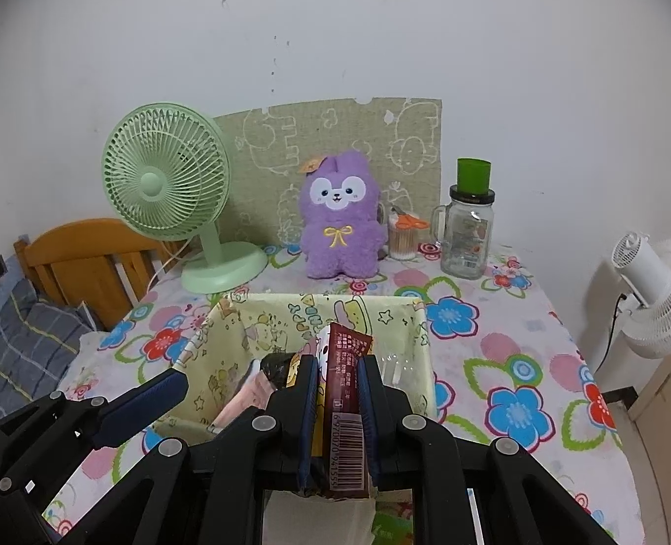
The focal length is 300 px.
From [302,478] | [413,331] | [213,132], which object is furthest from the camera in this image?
[213,132]

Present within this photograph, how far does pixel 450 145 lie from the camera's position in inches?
19.51

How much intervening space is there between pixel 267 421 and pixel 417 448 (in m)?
0.04

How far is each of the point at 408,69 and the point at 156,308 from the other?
0.60 metres

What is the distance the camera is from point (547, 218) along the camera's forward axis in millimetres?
524

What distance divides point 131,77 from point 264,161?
40.3 centimetres

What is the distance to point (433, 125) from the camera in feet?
1.58

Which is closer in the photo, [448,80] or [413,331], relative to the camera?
[413,331]

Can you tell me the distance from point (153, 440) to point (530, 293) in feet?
1.81

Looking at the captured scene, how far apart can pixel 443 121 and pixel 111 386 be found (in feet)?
2.21

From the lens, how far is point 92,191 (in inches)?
23.83

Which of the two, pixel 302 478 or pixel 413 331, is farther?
pixel 413 331

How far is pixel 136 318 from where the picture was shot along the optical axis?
0.44 metres

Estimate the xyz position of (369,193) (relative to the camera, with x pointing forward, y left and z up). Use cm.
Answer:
(48.4, -5.5, 13.0)

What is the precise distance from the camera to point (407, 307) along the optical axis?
26.6cm

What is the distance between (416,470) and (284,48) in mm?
602

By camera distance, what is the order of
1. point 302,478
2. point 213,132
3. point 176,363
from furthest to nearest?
point 213,132
point 176,363
point 302,478

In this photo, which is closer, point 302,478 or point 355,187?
point 302,478

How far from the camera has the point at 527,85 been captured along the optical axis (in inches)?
15.90

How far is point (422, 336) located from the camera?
0.723 ft

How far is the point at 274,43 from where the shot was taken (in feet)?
1.42

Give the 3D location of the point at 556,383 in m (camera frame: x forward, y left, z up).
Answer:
(0.260, -0.252, -0.122)

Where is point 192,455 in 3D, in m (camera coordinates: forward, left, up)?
(0.066, 0.039, -0.050)
